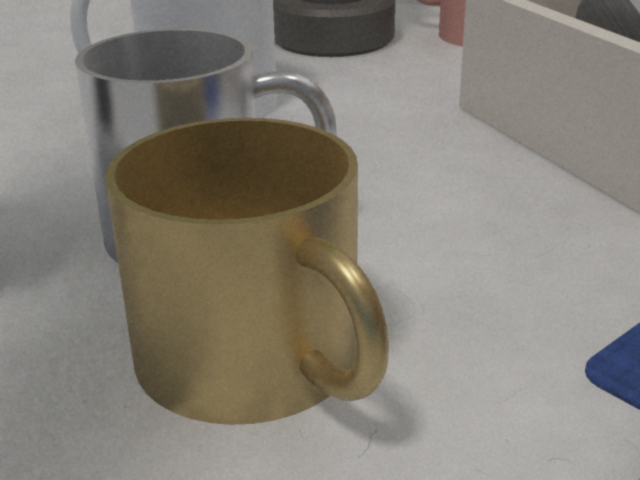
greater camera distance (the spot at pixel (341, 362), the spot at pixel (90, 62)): spot at pixel (90, 62)
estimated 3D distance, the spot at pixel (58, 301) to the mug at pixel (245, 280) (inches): 5
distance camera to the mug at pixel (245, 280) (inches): 11
